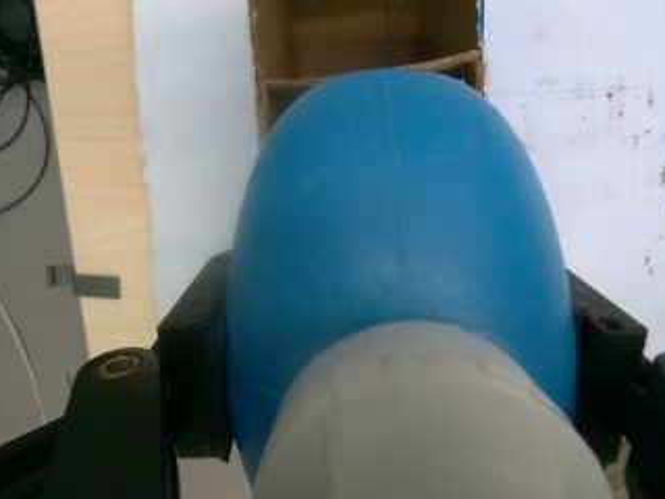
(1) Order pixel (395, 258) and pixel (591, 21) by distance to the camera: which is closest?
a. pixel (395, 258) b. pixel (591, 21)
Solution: a
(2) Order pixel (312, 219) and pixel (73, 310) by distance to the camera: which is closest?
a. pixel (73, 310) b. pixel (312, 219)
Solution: b
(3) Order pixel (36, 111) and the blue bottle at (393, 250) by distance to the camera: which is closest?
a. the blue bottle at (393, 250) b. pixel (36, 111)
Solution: a
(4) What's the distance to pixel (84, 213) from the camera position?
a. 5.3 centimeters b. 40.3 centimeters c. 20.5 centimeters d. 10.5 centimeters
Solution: b
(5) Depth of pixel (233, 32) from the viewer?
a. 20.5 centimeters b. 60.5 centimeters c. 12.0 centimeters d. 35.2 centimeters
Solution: d
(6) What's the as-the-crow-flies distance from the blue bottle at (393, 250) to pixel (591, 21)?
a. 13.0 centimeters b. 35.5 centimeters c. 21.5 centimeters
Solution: b
